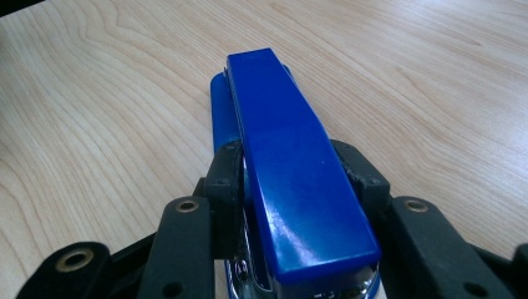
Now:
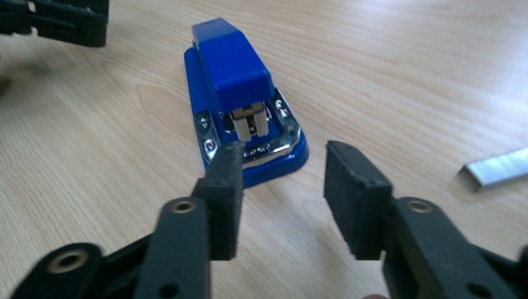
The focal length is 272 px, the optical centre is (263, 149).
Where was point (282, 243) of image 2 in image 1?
out of view
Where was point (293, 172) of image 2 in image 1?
out of view
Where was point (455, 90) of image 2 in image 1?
out of view
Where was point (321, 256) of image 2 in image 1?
out of view
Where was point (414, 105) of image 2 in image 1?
out of view
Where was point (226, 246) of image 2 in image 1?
on the gripper
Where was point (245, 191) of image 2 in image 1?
out of view
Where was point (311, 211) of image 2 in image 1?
out of view
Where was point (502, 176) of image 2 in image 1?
out of view
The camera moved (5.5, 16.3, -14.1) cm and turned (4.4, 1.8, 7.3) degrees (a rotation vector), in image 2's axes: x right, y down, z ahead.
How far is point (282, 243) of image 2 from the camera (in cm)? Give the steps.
Same point in image 1: out of view, so can't triangulate
Depth ≈ 12.4 cm
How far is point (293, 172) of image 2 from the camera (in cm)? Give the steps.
Same point in image 1: out of view, so can't triangulate
Depth ≈ 14.7 cm
